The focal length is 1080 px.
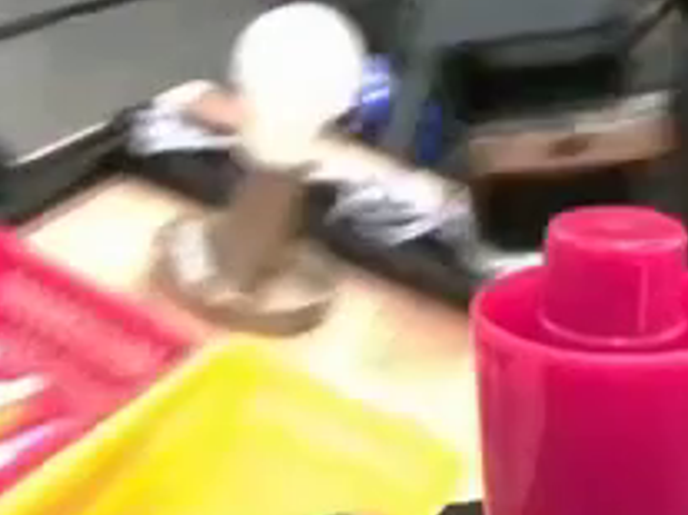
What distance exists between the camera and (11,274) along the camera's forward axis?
1.503ft

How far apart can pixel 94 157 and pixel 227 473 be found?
271 mm

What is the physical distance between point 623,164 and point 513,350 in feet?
0.356

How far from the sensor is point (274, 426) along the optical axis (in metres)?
0.440

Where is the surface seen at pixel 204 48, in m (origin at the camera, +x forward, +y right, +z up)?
(3.755, -0.449, 0.686)

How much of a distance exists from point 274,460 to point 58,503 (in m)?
0.118

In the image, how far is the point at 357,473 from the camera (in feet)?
1.404

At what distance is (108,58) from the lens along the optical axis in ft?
11.236

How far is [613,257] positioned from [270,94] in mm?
482

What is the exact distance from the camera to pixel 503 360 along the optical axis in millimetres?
63

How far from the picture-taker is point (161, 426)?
1.303ft

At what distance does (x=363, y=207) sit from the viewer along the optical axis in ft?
2.247

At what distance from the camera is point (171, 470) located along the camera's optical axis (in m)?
0.417

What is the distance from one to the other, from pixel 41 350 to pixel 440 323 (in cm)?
24.2

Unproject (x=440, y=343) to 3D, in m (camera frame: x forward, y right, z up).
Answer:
(0.598, 0.055, -0.049)

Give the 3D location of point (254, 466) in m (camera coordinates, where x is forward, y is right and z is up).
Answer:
(0.445, -0.036, -0.087)

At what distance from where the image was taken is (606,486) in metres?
0.062

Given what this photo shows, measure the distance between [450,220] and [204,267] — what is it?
0.180 m
